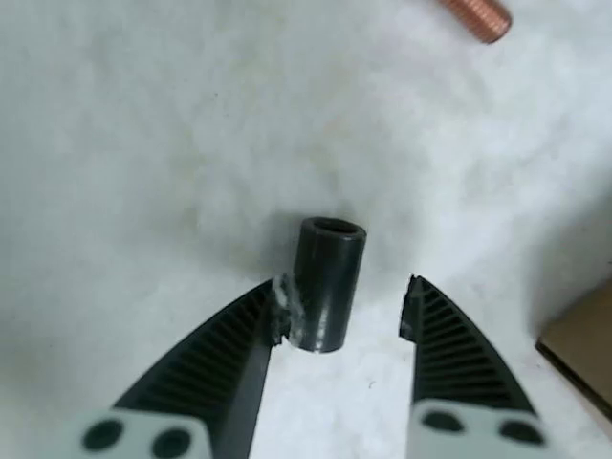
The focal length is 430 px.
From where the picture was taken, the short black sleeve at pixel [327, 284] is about 11.7cm away.
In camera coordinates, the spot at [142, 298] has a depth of 12.7cm.
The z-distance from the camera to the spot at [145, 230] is 12.2cm.
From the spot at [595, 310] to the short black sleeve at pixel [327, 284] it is 8.6cm.
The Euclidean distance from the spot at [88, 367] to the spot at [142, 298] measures 2.8cm.
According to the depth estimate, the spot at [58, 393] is 13.2cm from the camera.
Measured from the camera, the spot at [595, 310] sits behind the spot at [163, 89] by 2.0cm.
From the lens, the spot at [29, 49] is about 10.9cm away.
